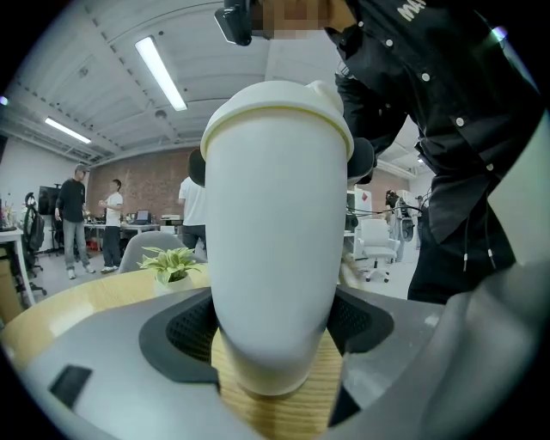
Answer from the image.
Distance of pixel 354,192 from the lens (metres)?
Roughly 2.586 m.
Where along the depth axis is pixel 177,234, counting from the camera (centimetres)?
Roughly 201.3 cm.
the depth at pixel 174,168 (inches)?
I'd estimate 95.6 in.
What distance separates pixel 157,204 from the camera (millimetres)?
Roughly 2369 mm from the viewpoint.
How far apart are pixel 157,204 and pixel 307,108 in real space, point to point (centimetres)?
Looks like 352.7 cm.
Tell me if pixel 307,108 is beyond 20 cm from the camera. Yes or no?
no
